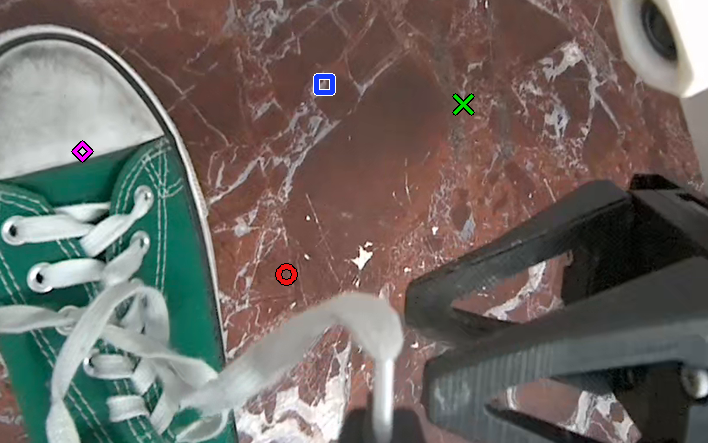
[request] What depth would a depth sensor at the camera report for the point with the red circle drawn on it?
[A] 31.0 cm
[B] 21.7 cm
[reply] [A] 31.0 cm
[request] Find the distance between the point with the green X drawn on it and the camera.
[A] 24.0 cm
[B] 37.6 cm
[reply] [B] 37.6 cm
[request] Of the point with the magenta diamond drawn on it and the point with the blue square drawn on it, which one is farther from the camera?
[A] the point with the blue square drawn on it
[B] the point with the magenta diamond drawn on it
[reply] [A] the point with the blue square drawn on it
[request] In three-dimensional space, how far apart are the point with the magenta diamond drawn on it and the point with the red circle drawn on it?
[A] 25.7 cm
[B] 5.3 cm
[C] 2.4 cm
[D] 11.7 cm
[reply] [D] 11.7 cm
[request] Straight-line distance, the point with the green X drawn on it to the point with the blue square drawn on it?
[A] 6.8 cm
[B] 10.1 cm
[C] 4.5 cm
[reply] [B] 10.1 cm
